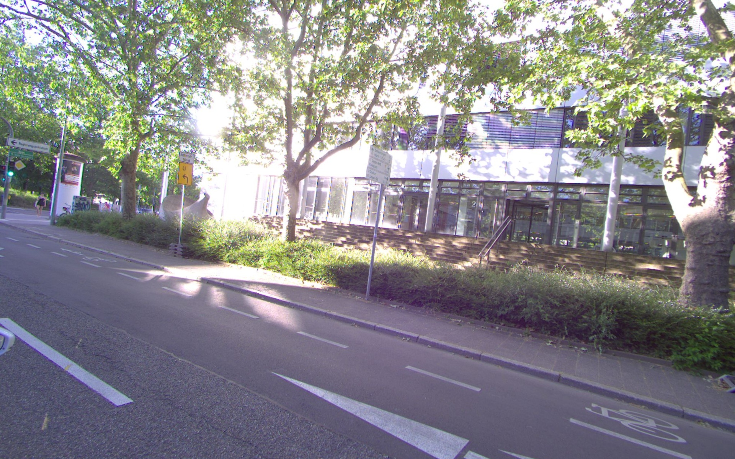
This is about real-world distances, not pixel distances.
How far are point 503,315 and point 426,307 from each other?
171 cm

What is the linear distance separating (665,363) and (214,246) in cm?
1192

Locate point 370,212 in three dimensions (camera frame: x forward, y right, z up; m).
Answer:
(27.29, 0.12, 1.87)

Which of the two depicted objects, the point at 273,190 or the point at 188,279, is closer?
the point at 188,279

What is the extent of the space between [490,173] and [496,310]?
14.4 meters

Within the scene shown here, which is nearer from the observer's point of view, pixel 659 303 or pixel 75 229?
pixel 659 303

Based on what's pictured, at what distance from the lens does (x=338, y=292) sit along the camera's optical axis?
989 cm

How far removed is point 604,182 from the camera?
709 inches

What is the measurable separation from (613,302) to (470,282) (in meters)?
2.89

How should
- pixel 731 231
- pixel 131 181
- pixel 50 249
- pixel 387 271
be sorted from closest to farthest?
pixel 731 231
pixel 387 271
pixel 50 249
pixel 131 181

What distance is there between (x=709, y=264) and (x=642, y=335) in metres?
1.70

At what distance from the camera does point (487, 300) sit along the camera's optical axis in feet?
26.6

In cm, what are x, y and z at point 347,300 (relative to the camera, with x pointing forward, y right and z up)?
(890, -51, -139)

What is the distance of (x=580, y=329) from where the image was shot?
7.11 metres

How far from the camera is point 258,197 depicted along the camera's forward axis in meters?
30.9

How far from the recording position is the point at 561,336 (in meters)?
7.26

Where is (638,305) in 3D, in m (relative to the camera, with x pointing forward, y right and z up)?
(6.75, 4.81, -1.14)

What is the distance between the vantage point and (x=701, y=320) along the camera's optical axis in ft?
20.6

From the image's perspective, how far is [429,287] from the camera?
28.9 feet

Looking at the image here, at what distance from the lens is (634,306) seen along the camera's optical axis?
6736 mm

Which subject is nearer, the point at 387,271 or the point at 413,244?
the point at 387,271

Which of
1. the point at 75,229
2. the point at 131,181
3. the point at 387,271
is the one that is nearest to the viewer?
the point at 387,271

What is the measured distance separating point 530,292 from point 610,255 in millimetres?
8418
